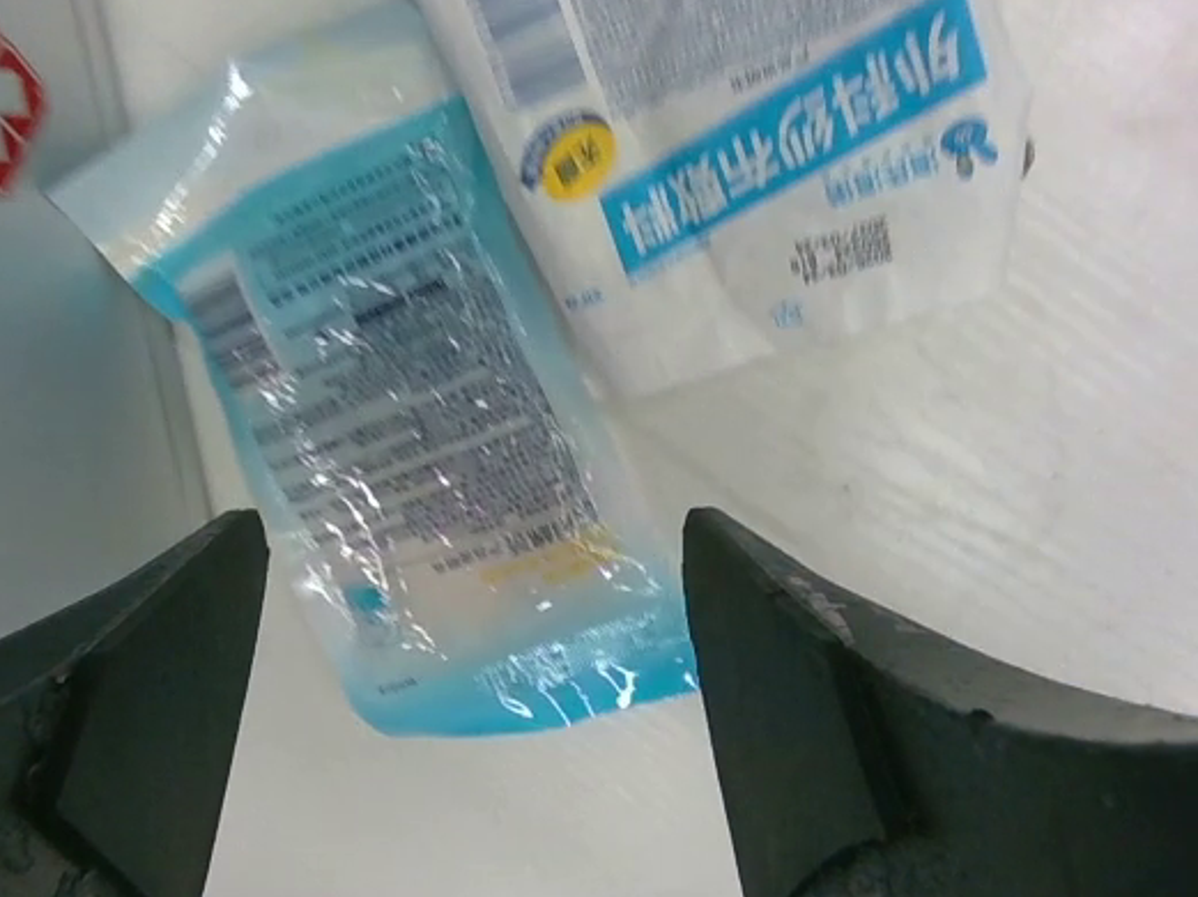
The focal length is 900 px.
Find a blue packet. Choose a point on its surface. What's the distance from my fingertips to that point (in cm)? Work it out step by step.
Where the fingertips would meet: at (468, 523), depth: about 14.9 cm
Blue packet: at (389, 433), depth: about 21.7 cm
Forward = object depth - fingertip depth = 21.7 - 14.9 = 6.8 cm
Right of the fingertips: about -2.0 cm
Down from the fingertips: about -1.3 cm
Total distance = sqrt(forward^2 + right^2 + down^2) = sqrt(6.8^2 + (-2.0)^2 + (-1.3)^2) = 7.2 cm
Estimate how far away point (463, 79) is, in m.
0.180
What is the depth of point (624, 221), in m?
0.179
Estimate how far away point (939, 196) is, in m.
0.160
